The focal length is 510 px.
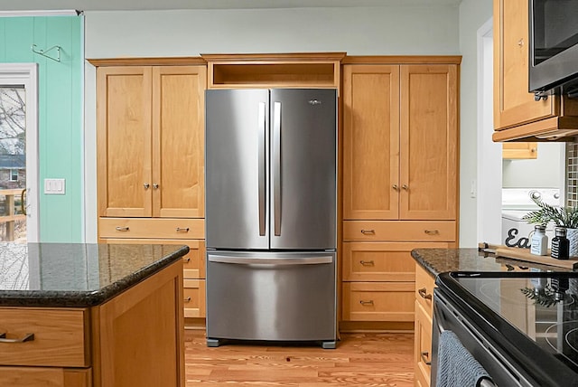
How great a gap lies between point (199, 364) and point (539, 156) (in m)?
3.95

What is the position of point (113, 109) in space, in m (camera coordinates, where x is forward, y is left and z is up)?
(3.80, 1.31, 0.62)

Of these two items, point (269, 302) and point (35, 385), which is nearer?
point (35, 385)

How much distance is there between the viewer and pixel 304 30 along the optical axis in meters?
3.90

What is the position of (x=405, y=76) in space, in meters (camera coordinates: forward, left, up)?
(3.71, -0.85, 0.85)

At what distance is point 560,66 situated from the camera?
126 centimetres

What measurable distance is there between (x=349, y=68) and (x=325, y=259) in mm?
1401

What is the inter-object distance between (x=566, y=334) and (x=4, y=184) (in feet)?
14.0

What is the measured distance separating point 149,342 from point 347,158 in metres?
2.26

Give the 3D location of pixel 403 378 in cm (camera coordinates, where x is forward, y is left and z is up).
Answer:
(298, -67, -108)

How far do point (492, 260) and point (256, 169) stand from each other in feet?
5.90

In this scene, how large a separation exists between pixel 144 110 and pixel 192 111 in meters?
0.37

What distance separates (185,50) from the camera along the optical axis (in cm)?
395

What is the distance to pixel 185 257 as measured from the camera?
12.3ft

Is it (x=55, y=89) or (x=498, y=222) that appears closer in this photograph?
(x=498, y=222)

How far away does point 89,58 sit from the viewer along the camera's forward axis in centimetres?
395

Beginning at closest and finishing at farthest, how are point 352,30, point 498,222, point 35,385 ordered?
1. point 35,385
2. point 498,222
3. point 352,30

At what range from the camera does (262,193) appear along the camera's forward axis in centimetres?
338

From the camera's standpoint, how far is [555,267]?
5.88 ft

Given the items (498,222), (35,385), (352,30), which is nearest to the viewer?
(35,385)

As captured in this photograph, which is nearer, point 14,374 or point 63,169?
point 14,374

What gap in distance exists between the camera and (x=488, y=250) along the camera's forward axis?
218cm

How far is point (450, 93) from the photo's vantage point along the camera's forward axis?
3.69 meters
